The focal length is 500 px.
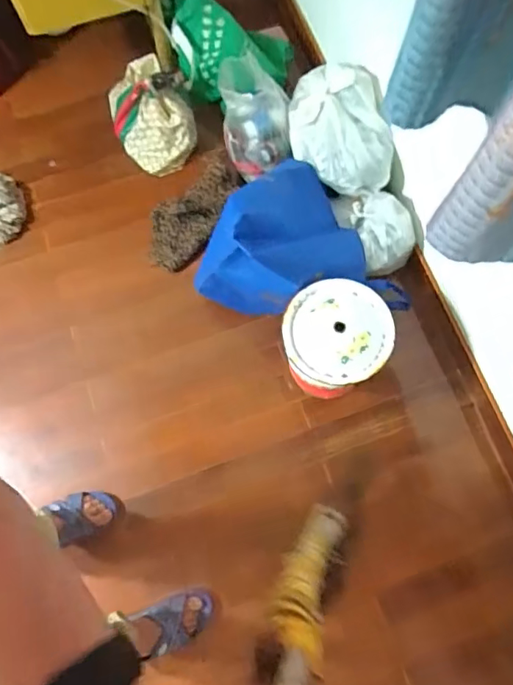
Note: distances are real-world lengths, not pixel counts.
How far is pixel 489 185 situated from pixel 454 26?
0.186 metres

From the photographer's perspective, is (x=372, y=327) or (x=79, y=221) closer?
(x=372, y=327)

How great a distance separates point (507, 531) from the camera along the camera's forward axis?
1.047m

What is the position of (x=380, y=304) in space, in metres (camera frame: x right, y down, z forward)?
(0.234, -0.070, 0.936)

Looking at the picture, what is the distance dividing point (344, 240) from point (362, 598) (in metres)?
0.758

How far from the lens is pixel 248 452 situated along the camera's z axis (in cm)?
110.9

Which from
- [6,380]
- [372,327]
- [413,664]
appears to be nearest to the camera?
[372,327]

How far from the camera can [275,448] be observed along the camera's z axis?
1100 millimetres

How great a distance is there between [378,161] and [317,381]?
1.589ft

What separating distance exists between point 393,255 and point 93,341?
711 mm

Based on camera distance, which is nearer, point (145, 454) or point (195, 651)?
point (195, 651)

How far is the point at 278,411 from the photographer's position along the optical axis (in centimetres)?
111.6

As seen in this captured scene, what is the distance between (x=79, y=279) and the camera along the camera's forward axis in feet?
3.960

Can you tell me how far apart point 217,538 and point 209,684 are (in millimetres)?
268

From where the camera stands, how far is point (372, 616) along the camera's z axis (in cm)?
103.5

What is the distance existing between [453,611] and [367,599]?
0.590ft

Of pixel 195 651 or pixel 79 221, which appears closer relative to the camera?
pixel 195 651

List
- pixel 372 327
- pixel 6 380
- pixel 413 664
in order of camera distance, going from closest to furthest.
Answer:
1. pixel 372 327
2. pixel 413 664
3. pixel 6 380

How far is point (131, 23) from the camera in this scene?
110.8 cm

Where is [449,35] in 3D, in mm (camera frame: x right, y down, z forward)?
(206, -327, 537)

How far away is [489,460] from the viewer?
1101 mm

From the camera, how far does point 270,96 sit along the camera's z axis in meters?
0.989

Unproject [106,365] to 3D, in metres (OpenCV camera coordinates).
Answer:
(-0.346, 0.054, 1.180)
